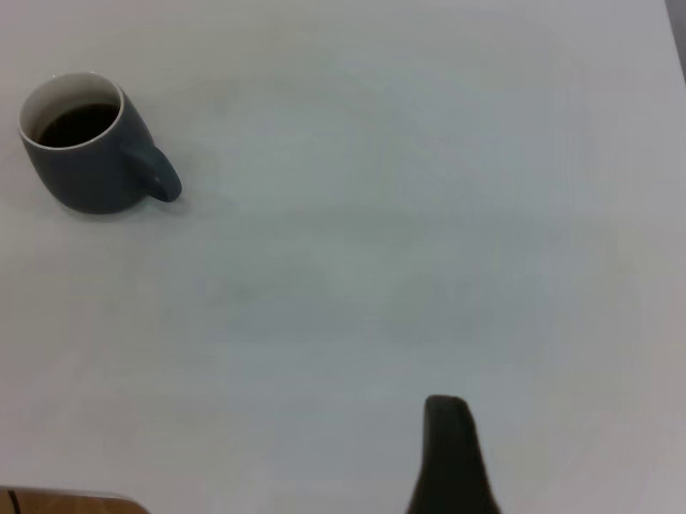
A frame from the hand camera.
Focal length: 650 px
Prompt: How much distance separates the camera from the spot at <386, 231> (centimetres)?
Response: 55.7 centimetres

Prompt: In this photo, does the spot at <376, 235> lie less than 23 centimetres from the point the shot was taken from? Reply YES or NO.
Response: NO

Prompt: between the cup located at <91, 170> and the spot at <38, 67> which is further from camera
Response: the spot at <38, 67>

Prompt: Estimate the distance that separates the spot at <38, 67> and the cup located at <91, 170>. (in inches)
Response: 8.4 inches

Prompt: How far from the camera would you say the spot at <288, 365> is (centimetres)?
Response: 49.6 centimetres

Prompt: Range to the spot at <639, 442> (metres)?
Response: 0.467 metres

